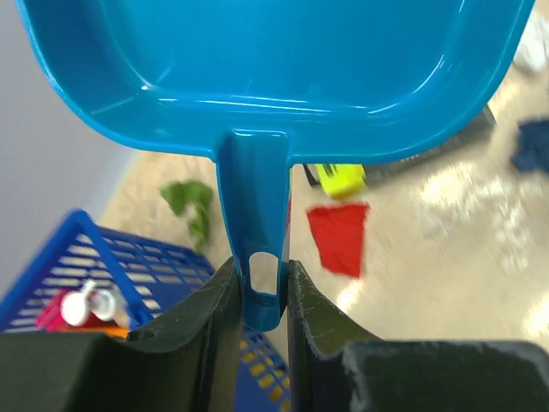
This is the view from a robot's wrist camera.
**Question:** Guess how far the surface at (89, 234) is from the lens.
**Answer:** 0.329m

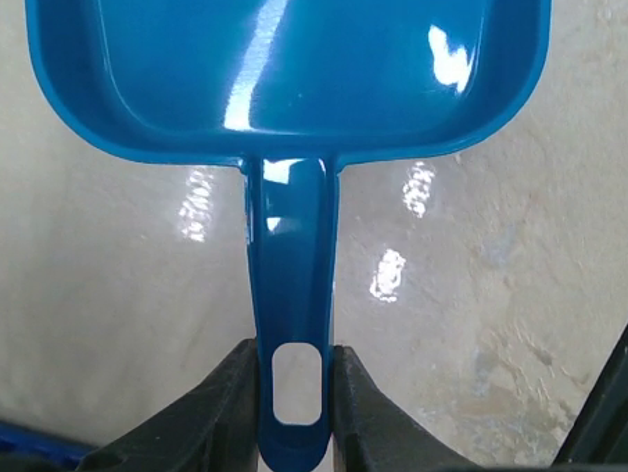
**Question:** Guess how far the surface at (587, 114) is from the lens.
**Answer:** 0.206m

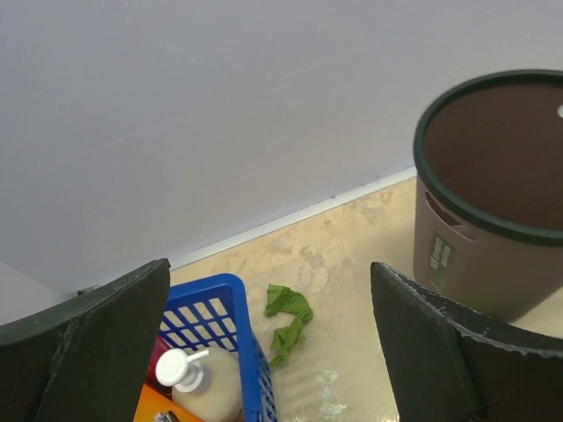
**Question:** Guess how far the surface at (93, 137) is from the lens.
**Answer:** 0.415m

